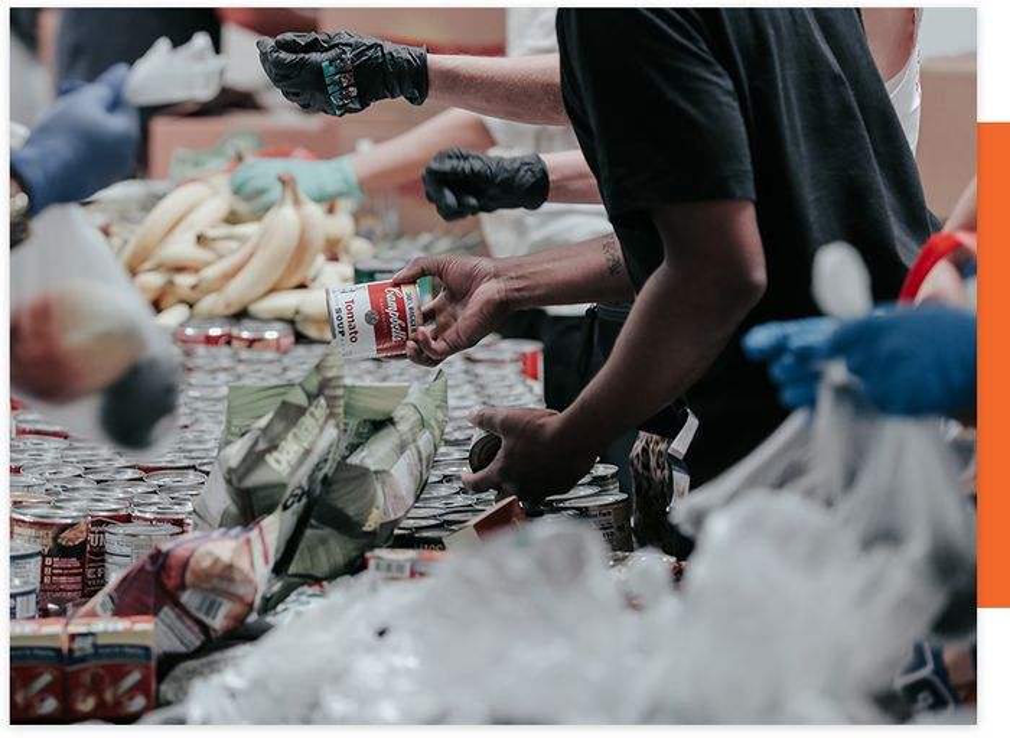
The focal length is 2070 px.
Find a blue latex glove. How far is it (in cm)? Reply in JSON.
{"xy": [879, 357], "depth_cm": 143.3}
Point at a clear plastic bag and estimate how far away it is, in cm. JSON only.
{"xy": [97, 335], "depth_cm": 167.8}
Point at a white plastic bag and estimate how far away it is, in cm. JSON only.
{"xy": [866, 488], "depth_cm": 146.3}
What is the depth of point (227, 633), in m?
1.70
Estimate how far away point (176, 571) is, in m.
1.65
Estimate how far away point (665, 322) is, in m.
1.77
